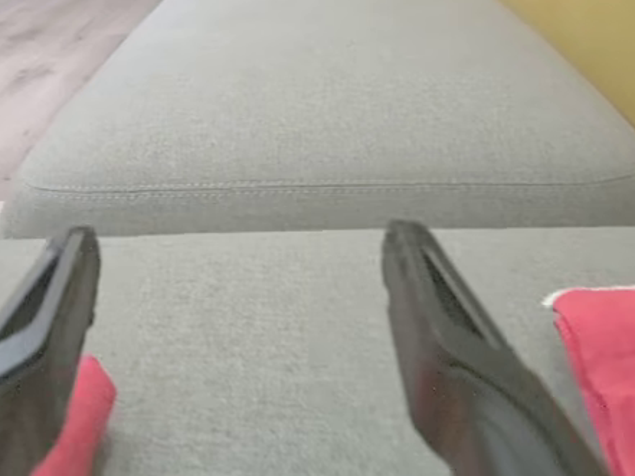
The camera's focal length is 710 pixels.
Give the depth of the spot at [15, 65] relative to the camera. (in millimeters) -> 2012
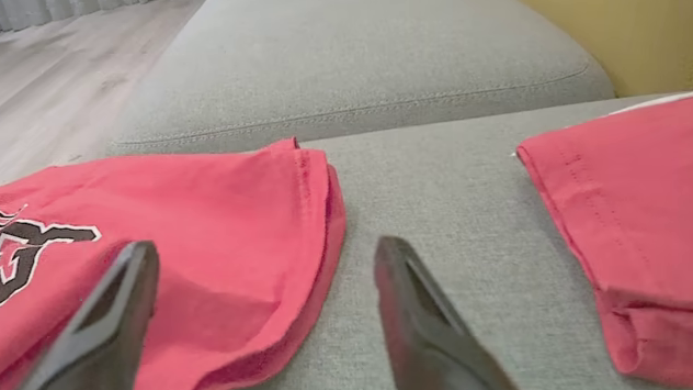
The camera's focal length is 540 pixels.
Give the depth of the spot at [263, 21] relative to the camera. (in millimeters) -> 769
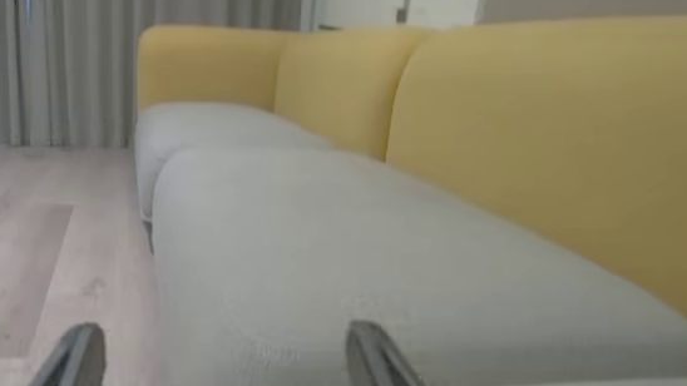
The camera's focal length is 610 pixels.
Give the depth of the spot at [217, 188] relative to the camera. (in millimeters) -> 1064
